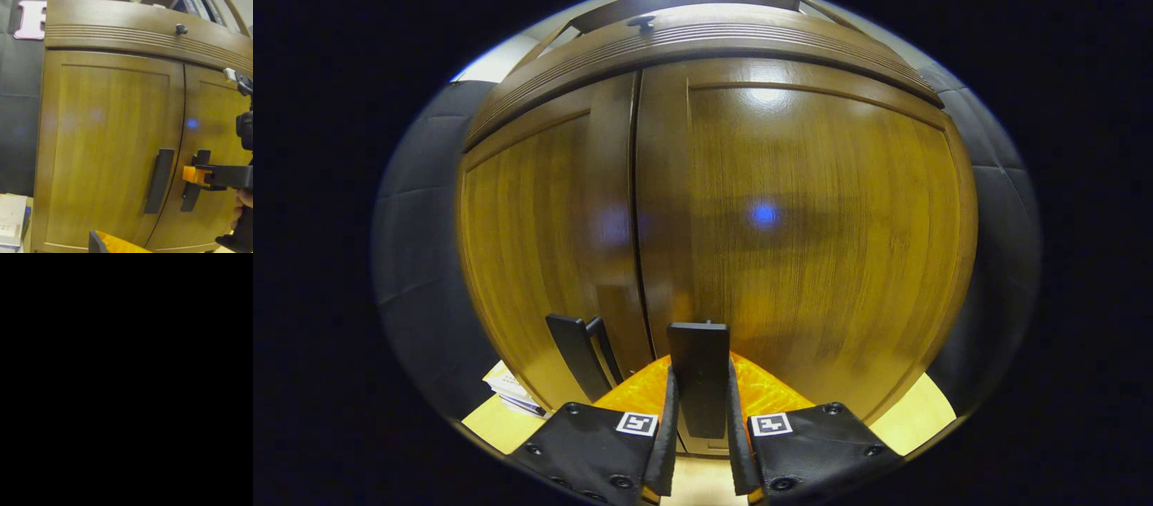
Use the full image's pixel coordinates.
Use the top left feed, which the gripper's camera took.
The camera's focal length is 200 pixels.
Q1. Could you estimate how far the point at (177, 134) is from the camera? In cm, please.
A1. around 42.3 cm

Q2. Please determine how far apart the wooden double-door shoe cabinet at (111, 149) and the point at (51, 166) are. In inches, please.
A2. around 5.0 in

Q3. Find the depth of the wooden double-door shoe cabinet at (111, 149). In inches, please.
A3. around 15.5 in

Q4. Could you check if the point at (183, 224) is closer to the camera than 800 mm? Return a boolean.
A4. true

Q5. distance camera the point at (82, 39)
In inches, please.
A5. around 15.0 in

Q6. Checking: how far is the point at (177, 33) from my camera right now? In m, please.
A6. around 0.423 m

